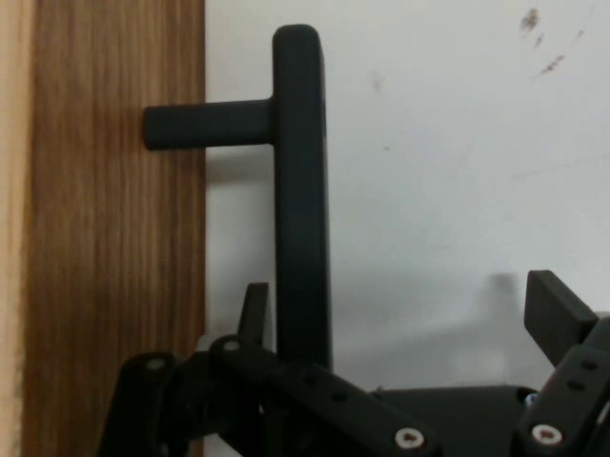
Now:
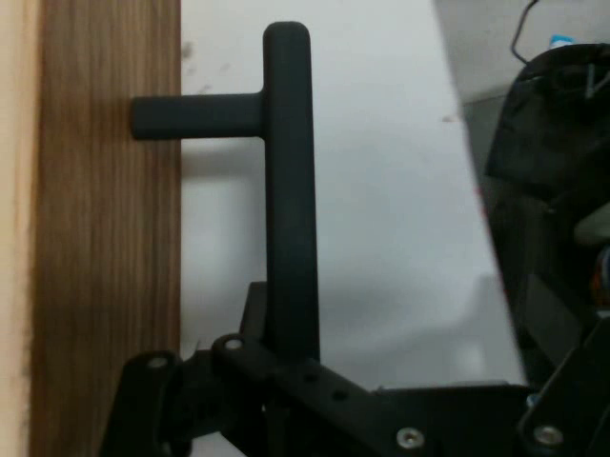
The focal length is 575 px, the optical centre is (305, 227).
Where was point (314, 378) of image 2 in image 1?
on the gripper
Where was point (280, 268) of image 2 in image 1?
moved
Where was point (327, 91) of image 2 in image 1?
out of view
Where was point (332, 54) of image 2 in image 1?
out of view
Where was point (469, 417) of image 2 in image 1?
on the gripper
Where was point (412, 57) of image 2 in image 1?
out of view
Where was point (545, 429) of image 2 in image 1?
on the gripper
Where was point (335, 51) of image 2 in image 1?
out of view
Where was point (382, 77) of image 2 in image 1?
out of view
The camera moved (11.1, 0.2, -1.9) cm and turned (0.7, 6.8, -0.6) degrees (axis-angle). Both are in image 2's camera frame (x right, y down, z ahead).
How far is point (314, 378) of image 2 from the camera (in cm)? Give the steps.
Match in image 1: it moves with the camera, so can't triangulate
Estimated depth ≈ 11.6 cm
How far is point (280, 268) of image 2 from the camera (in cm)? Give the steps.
Match in image 1: it moved, so can't triangulate
Estimated depth ≈ 15.1 cm
